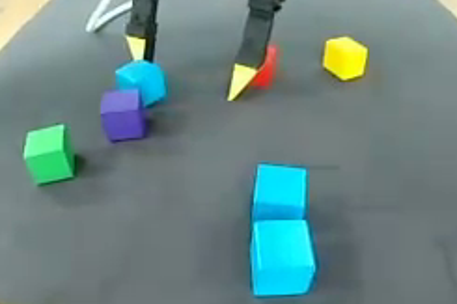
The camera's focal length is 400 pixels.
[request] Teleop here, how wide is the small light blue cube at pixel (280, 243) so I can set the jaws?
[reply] ~3 cm
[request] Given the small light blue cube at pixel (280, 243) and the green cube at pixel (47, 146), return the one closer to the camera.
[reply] the small light blue cube
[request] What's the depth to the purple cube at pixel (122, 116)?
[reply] ~29 cm
